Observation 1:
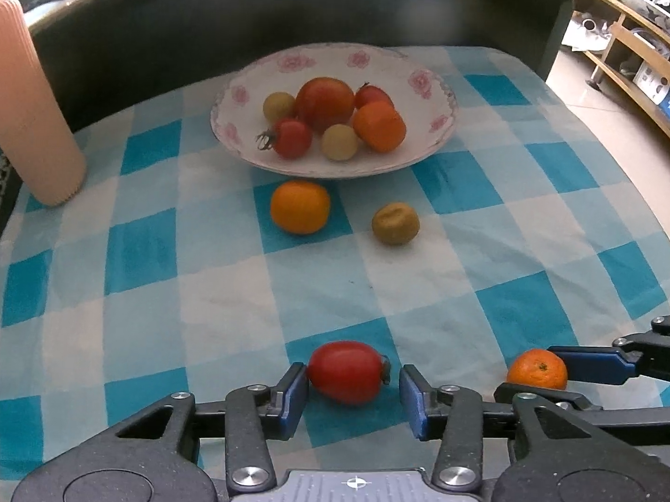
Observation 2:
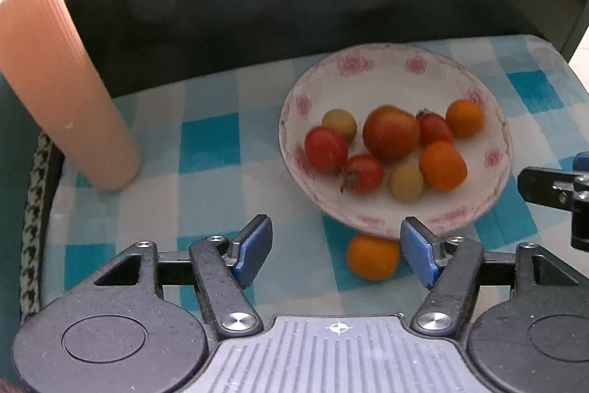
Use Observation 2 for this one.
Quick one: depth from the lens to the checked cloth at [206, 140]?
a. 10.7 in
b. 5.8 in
a.

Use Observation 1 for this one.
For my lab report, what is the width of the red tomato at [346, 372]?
1.4 in

